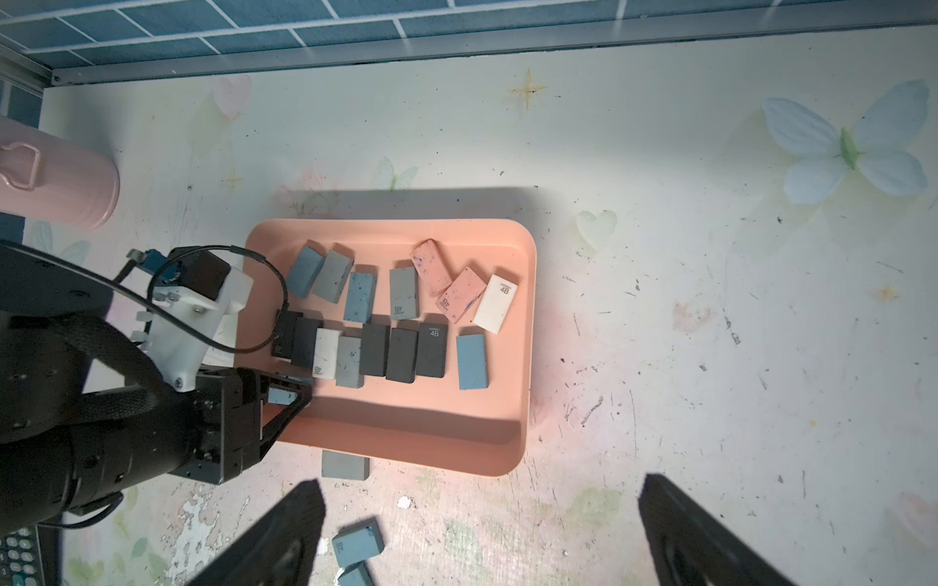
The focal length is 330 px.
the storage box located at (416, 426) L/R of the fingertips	Left.
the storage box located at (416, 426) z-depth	31cm.
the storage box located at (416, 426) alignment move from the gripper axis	5cm to the left / 15cm down.
